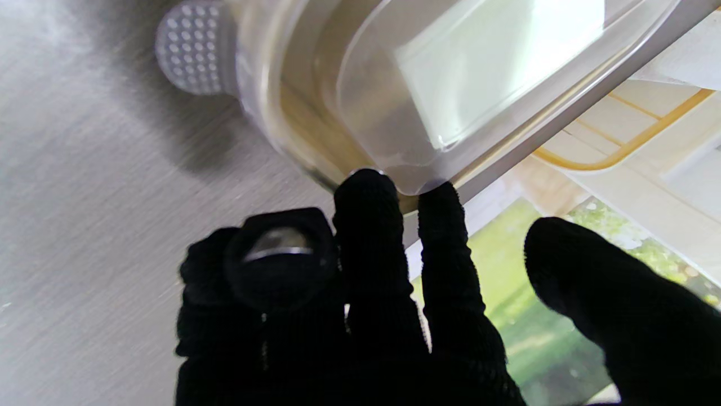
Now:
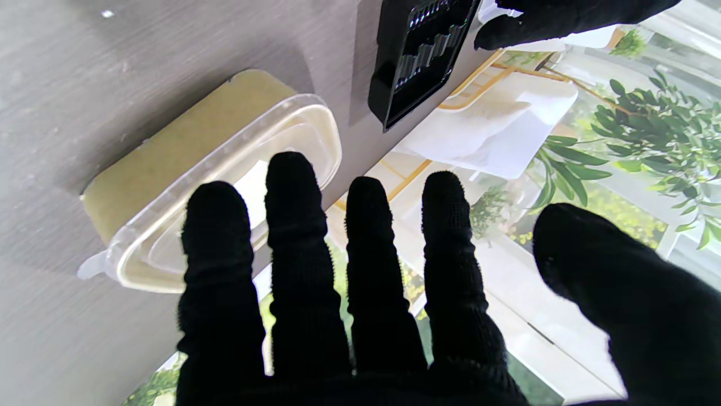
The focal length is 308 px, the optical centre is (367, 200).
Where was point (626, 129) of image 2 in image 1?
out of view
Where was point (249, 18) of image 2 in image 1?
out of view
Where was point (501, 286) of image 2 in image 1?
out of view
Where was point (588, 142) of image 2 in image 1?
out of view
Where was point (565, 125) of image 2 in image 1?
out of view
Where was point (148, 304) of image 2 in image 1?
hidden
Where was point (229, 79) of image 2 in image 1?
out of view
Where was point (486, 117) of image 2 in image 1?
out of view
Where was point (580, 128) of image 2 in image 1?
out of view
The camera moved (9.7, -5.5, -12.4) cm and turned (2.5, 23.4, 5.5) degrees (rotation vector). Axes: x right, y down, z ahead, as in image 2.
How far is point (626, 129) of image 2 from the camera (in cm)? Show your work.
Same point in image 1: out of view, so can't triangulate
Estimated depth ≈ 55.9 cm
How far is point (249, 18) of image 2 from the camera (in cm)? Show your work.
Same point in image 1: out of view, so can't triangulate
Estimated depth ≈ 19.4 cm
